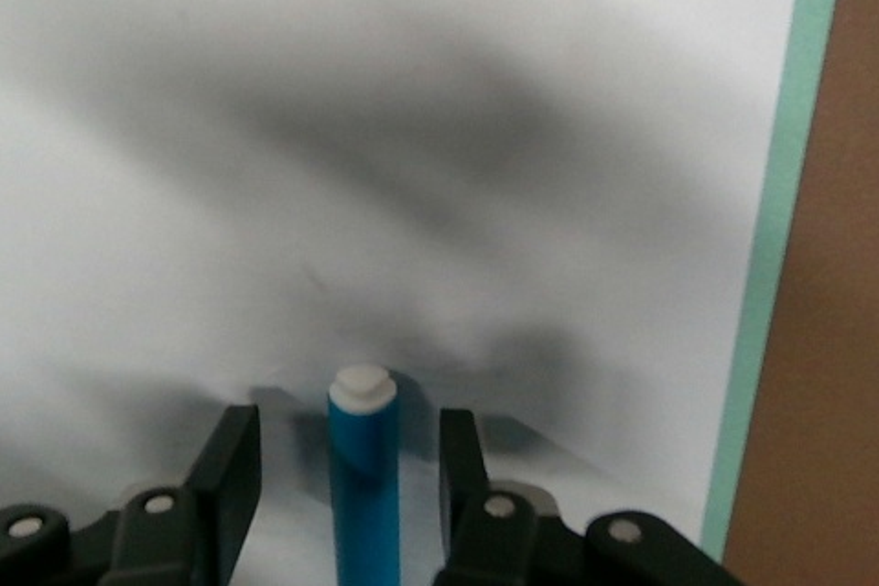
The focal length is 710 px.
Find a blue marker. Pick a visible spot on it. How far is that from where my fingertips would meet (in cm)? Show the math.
Where the fingertips would meet: pixel (353, 451), depth ≈ 16.4 cm
Blue marker: pixel (365, 409), depth ≈ 15.2 cm
Forward = object depth - fingertip depth = 15.2 - 16.4 = -1.2 cm
Right of the fingertips ≈ 0.3 cm
Down from the fingertips ≈ -1.3 cm
Total distance = sqrt(forward^2 + right^2 + down^2) = sqrt((-1.2)^2 + 0.3^2 + (-1.3)^2) = 1.8 cm
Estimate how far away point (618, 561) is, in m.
0.101
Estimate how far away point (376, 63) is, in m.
0.148
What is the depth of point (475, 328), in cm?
16.2
